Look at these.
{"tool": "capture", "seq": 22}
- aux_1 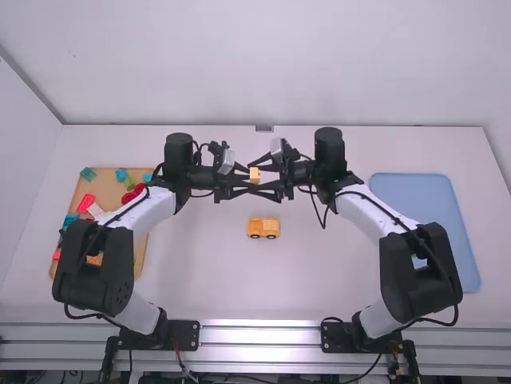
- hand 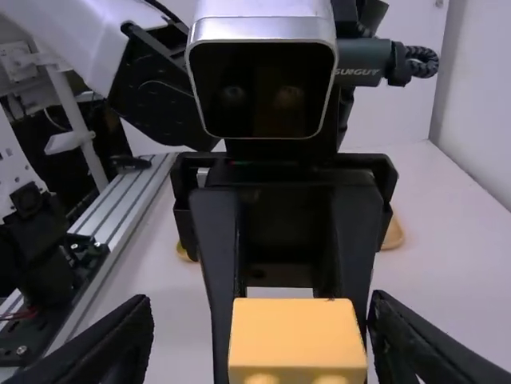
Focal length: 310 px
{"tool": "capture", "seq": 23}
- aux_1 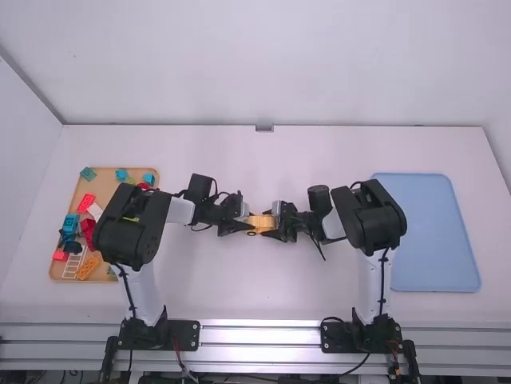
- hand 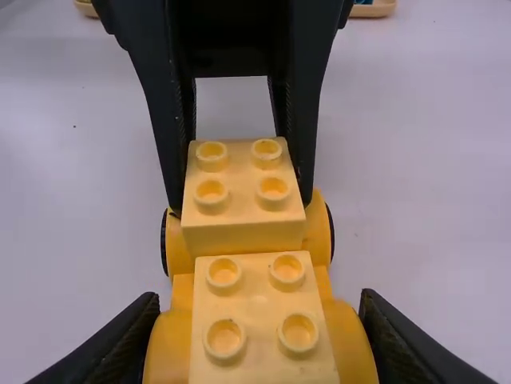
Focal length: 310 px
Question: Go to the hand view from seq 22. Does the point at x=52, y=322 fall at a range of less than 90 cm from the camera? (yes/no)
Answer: yes

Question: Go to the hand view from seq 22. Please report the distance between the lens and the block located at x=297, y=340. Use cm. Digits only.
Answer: 7.5

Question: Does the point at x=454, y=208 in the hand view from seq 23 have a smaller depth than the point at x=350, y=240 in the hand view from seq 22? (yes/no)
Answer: no

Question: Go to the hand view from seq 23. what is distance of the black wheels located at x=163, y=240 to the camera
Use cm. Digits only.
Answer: 10.8

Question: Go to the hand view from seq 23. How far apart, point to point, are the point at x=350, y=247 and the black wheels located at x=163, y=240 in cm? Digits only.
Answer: 7.6

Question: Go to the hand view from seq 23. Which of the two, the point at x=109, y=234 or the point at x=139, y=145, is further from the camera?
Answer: point at x=139, y=145

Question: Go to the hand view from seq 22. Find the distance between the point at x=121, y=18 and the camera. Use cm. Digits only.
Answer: 19.0

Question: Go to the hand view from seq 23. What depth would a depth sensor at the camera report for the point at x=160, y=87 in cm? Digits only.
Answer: 8.5

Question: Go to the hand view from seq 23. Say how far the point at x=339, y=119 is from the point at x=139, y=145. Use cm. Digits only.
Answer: 12.5

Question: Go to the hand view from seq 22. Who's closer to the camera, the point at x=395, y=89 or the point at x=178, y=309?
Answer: point at x=178, y=309

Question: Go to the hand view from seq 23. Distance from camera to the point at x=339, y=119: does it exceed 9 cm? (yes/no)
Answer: yes

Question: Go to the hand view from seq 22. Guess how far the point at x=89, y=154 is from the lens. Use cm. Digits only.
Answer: 122.8

